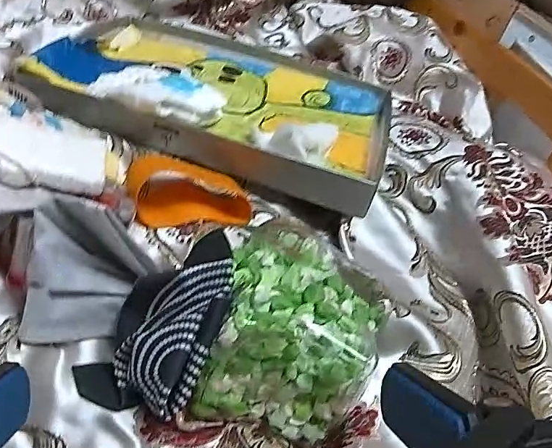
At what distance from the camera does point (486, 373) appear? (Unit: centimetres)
Around 42.5 cm.
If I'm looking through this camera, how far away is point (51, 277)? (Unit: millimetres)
Close to 315 mm.
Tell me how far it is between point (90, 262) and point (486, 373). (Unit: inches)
Roughly 13.0 in.
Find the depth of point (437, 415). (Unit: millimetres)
The camera is 102 mm from point (437, 415).
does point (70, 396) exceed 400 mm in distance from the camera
No.
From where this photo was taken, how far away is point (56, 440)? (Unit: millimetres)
Looks like 266 mm.
